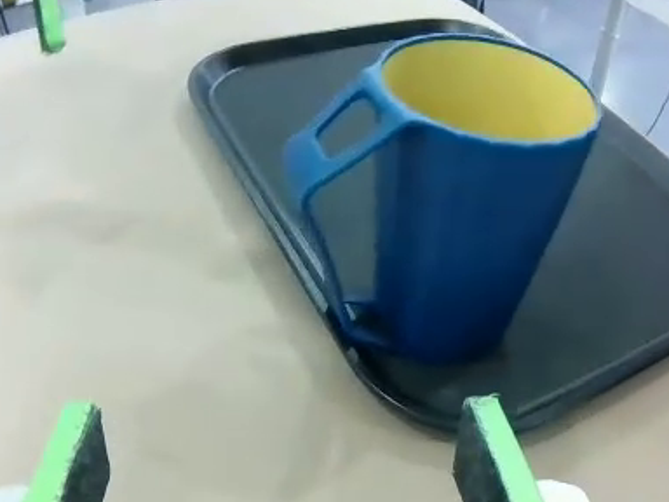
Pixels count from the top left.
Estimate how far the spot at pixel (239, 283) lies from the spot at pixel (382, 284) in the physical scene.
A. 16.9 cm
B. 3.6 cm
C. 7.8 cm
C. 7.8 cm
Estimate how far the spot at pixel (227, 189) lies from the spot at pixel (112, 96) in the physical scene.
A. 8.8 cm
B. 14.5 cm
B. 14.5 cm
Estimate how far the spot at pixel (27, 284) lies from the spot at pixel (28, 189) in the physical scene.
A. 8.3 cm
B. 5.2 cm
A. 8.3 cm
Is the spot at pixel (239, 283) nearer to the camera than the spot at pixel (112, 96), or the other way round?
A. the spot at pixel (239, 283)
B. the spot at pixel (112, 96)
A. the spot at pixel (239, 283)
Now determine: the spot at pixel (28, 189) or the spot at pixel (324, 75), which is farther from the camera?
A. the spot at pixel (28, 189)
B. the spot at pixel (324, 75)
B. the spot at pixel (324, 75)
